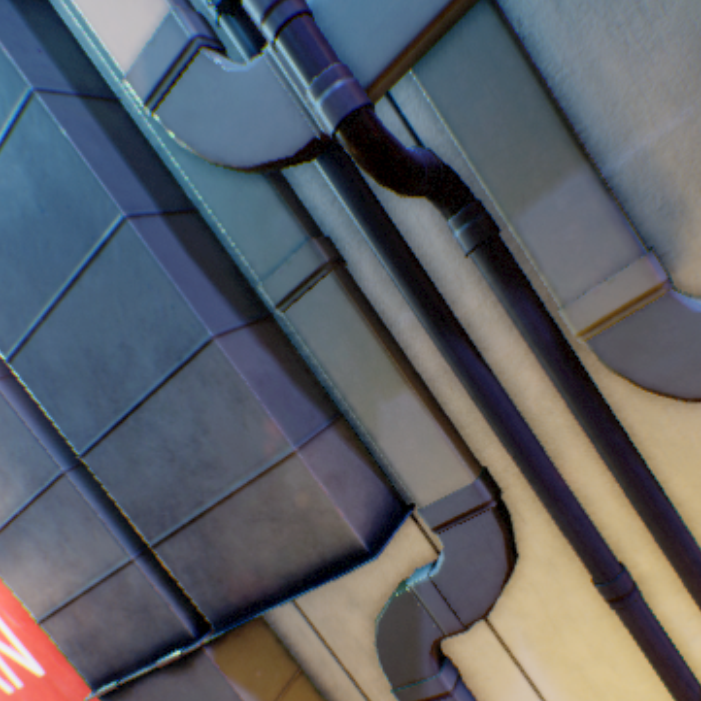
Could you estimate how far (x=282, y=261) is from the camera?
2.48 meters

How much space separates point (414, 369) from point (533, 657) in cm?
143

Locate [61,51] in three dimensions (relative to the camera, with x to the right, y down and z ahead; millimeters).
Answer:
(-1053, -1070, 2606)

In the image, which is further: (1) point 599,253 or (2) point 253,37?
(2) point 253,37

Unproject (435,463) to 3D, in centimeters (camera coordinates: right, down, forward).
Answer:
(34, 46, 240)

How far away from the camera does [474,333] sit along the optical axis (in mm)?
2364

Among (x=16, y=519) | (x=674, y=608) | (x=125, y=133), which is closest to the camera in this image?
(x=674, y=608)

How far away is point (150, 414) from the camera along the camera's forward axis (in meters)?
2.55

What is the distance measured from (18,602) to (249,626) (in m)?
1.69

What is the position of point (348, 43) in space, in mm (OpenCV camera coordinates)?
(7, -847, 1933)

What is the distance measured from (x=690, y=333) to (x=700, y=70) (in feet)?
2.47

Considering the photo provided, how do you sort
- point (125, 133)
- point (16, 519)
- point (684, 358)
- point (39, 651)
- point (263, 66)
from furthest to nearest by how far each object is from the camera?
point (39, 651)
point (16, 519)
point (125, 133)
point (263, 66)
point (684, 358)

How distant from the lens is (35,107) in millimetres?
2388

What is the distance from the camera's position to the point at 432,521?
246cm

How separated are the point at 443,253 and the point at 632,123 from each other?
72 centimetres

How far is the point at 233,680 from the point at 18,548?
1323mm

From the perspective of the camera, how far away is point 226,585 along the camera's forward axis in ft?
8.66

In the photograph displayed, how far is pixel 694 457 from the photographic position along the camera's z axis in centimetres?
211

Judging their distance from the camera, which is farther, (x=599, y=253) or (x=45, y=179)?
(x=45, y=179)

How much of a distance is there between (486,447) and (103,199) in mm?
1673

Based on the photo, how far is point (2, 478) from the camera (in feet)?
10.2

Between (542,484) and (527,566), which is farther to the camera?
(527,566)

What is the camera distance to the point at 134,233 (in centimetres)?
235
